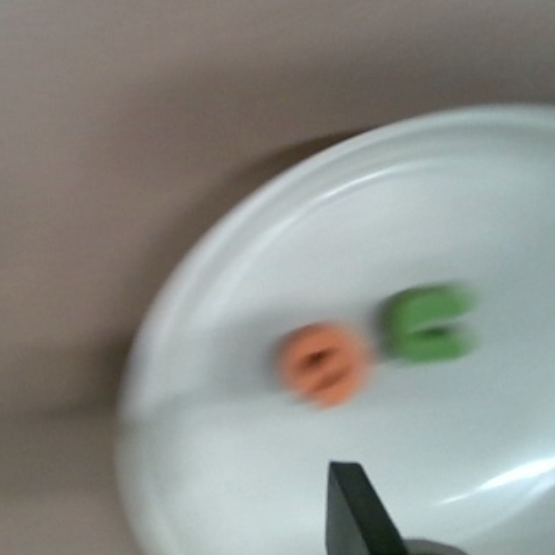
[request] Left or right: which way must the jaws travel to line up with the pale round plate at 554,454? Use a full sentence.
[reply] Relative to my fingers, the pale round plate at 554,454 is on my right.
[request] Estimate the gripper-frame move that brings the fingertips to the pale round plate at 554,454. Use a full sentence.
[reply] In the gripper's frame, the offset from the fingertips to the pale round plate at 554,454 is 13.9 centimetres right, 2.2 centimetres down and 5.7 centimetres forward.
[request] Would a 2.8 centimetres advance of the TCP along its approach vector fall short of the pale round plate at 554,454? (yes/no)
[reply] yes
